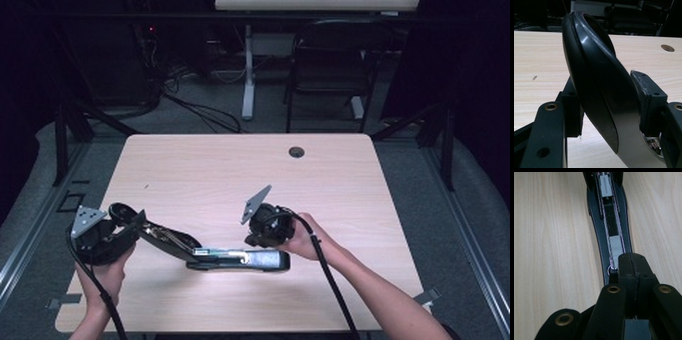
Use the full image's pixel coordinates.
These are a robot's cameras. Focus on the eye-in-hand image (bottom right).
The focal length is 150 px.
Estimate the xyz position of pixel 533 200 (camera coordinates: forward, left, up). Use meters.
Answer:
(0.234, 0.092, 0.080)

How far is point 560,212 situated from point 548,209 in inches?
0.73

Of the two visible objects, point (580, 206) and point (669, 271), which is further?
point (580, 206)

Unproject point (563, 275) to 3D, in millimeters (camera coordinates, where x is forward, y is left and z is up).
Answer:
(201, 43, -25)

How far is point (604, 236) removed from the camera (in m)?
0.191

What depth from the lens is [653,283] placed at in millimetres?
73

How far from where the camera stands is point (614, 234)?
16.9cm

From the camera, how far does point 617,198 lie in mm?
186

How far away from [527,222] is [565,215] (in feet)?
0.178

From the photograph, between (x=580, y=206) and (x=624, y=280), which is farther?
(x=580, y=206)

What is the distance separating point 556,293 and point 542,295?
0.057 feet

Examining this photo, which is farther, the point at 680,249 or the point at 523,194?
the point at 523,194

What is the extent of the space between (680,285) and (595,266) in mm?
111

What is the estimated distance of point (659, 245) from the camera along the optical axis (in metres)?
0.195

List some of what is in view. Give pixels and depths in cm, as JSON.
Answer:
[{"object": "strap", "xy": [610, 231], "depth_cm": 17.1}]

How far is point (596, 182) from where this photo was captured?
182 millimetres

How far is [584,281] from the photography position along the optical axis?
19.6 cm

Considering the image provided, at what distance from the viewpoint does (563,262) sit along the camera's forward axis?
0.675ft
